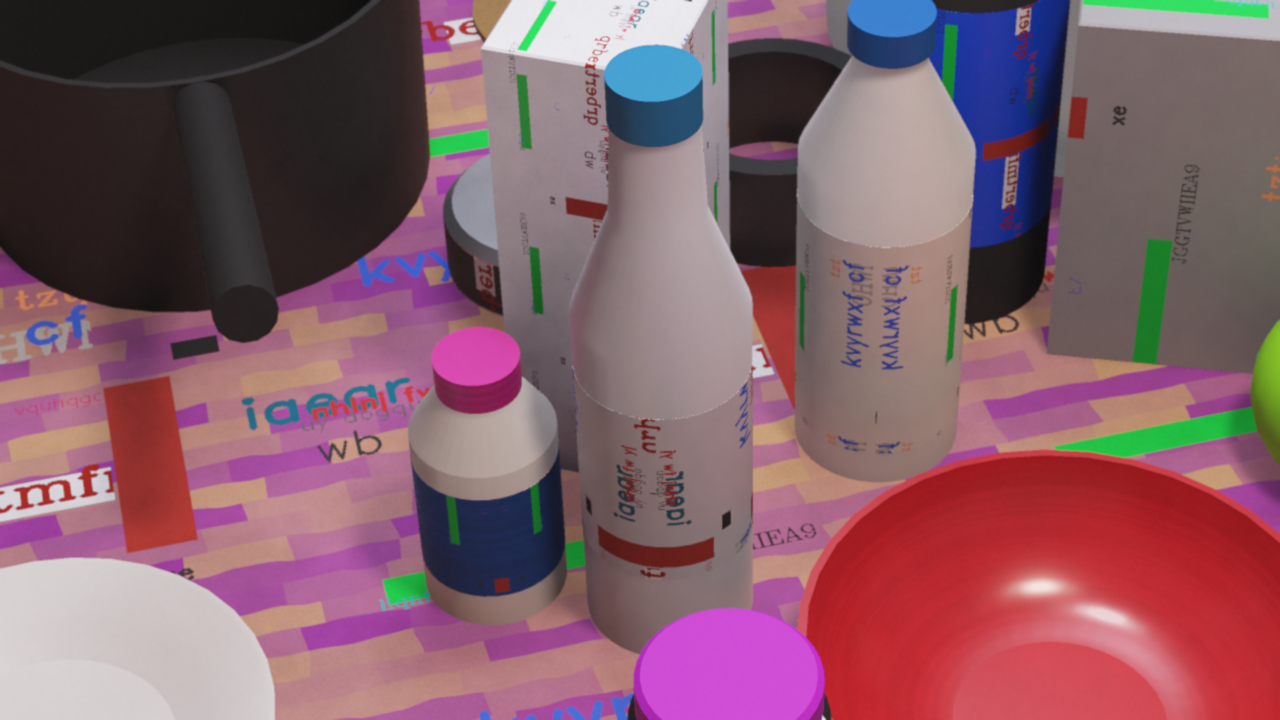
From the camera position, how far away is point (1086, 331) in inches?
40.74

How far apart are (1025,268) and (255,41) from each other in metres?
0.386

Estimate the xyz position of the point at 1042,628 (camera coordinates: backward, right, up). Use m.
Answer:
(-0.932, 0.142, -0.095)

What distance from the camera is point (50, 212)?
1062mm

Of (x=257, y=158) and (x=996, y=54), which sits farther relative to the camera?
(x=257, y=158)

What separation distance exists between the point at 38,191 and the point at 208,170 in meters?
0.145

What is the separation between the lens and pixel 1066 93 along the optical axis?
1.171 metres

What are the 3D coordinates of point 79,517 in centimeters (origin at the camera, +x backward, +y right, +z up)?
(-99.5, -21.1, -5.9)

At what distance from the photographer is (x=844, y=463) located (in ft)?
3.260

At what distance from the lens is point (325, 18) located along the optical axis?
3.940 ft

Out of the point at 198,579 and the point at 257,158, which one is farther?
the point at 257,158

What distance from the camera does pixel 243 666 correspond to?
913 mm

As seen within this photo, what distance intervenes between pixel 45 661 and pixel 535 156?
25.0 centimetres

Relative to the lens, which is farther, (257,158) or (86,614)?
(257,158)

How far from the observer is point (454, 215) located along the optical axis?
3.506ft

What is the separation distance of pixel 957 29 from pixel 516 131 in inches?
6.97

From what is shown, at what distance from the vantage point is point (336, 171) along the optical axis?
1.066m

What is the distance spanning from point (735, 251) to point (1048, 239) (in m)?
0.131

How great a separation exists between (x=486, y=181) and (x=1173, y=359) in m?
0.286

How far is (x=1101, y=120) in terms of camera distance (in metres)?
0.968

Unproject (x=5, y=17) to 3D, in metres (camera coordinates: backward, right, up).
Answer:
(-1.151, -0.276, 0.149)
